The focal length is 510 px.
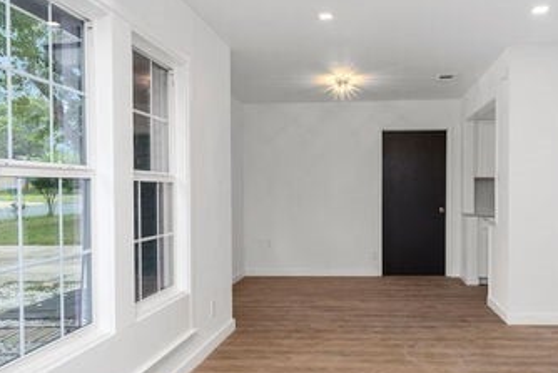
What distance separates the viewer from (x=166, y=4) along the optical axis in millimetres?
3411

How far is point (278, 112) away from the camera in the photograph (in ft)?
25.4

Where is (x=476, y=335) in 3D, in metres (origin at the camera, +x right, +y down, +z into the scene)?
(1.74, 1.31, 4.24)

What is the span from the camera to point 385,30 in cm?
421

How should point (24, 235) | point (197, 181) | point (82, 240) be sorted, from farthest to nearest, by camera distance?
point (197, 181), point (82, 240), point (24, 235)

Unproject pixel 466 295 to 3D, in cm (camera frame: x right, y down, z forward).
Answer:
(229, 132, 591)

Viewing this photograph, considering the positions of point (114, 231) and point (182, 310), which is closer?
point (114, 231)

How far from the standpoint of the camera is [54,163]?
2.41 meters

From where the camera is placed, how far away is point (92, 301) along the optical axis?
2.65 metres

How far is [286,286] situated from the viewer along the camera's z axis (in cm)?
682

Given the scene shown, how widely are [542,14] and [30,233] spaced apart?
3668mm

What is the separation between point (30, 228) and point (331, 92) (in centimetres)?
505

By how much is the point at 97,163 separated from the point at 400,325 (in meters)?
3.20

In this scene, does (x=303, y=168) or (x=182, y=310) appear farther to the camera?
(x=303, y=168)

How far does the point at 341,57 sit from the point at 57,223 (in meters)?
3.42

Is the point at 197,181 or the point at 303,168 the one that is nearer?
the point at 197,181

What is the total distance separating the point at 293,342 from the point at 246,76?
124 inches

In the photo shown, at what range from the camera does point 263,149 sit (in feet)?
25.6

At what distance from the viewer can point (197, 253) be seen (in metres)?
3.84

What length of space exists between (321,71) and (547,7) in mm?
2524

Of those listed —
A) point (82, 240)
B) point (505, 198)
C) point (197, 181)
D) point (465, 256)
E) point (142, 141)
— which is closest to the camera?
point (82, 240)

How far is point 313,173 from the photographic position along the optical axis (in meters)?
7.64

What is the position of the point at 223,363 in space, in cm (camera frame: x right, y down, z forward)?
(-40, 132, 377)
